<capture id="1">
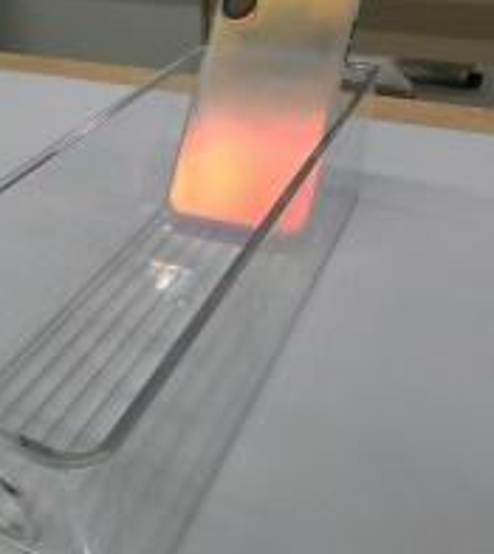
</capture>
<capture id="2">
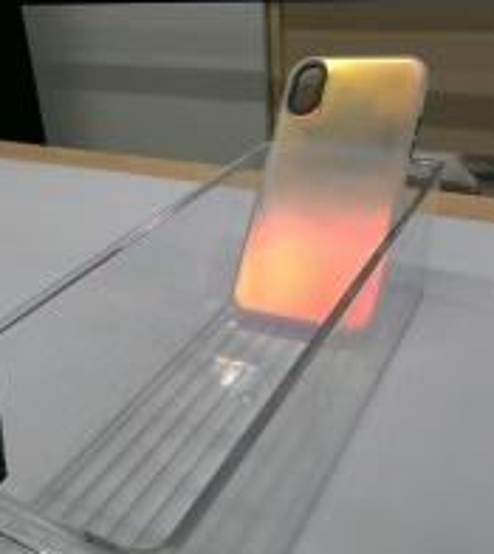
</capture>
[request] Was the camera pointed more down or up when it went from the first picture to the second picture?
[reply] up
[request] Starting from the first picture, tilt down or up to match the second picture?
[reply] up
